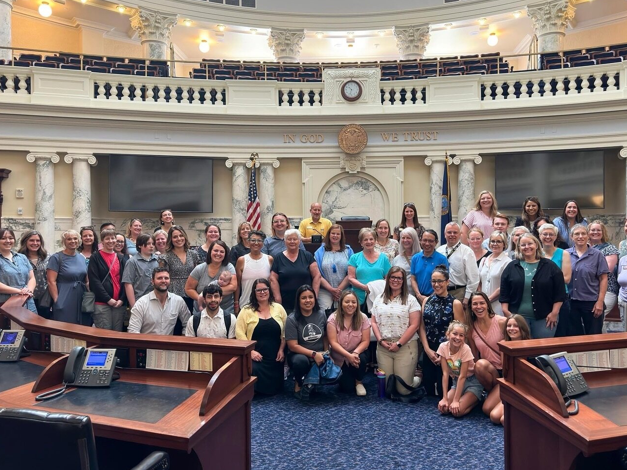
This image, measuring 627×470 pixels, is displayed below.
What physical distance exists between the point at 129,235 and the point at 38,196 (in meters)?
4.17

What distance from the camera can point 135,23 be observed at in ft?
50.7

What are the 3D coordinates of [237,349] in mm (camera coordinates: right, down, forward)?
(-401, 608, 2700)

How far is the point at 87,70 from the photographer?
34.4ft

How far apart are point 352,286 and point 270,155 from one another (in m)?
5.75

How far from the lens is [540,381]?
236cm

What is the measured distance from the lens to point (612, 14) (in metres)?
15.6

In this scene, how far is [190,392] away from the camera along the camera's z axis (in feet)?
8.60

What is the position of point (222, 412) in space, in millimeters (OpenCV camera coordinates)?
(-427, 837, 2402)

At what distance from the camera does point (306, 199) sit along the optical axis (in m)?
10.6

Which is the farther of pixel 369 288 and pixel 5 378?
pixel 369 288

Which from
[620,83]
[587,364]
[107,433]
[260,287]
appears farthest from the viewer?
[620,83]

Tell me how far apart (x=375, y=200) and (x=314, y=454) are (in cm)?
754

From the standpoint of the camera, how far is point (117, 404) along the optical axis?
8.15ft

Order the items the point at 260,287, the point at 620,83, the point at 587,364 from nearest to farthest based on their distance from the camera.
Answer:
the point at 587,364 → the point at 260,287 → the point at 620,83

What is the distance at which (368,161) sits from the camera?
10.5 metres

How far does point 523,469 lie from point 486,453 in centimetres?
100

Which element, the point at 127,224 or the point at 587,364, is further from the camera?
the point at 127,224

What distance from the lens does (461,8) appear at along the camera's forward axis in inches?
628

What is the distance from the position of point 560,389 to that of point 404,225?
4.30 m

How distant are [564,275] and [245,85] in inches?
307

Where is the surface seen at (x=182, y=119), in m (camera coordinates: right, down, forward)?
(-2.65, -2.33, 10.24)
